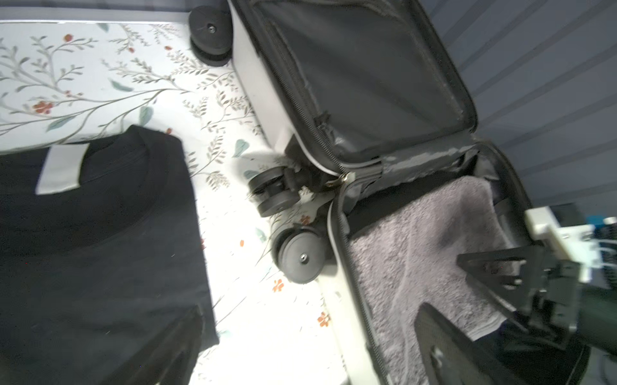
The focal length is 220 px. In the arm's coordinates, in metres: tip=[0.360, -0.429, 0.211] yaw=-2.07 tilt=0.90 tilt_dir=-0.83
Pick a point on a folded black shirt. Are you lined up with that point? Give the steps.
Folded black shirt: pixel (100, 249)
Where the gripper would land if lowered straight down: (245, 295)
Error right in the picture ≈ -0.143 m
Error up in the picture ≈ 0.041 m
Picture right, in the arm's axes = (cos(yaw), sin(yaw)) = (cos(-2.07), sin(-2.07)) = (-0.479, -0.878)
Picture up, in the arm's axes = (-sin(yaw), cos(yaw)) = (0.878, -0.479)
Move = error right · picture right + error up · picture up = -0.143 · (-0.479, -0.878) + 0.041 · (0.878, -0.479) = (0.104, 0.106) m
Goal = tip + move = (0.360, -0.429) + (0.104, 0.106) = (0.464, -0.323) m
Distance to move = √(0.104² + 0.106²) = 0.148 m
Lined up (within 0.02 m)? 0.148 ≥ 0.02, so no
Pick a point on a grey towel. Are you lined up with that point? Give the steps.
Grey towel: pixel (417, 249)
Where the gripper would land if lowered straight down: (245, 295)
Error right in the picture ≈ 0.215 m
Error up in the picture ≈ 0.051 m
Picture right, in the arm's axes = (cos(yaw), sin(yaw)) = (cos(-2.07), sin(-2.07)) = (-0.479, -0.878)
Picture up, in the arm's axes = (-sin(yaw), cos(yaw)) = (0.878, -0.479)
Move = error right · picture right + error up · picture up = 0.215 · (-0.479, -0.878) + 0.051 · (0.878, -0.479) = (-0.058, -0.213) m
Goal = tip + move = (0.360, -0.429) + (-0.058, -0.213) = (0.302, -0.642) m
Distance to move = √((-0.058)² + (-0.213)²) = 0.221 m
Lined up (within 0.02 m)? 0.221 ≥ 0.02, so no
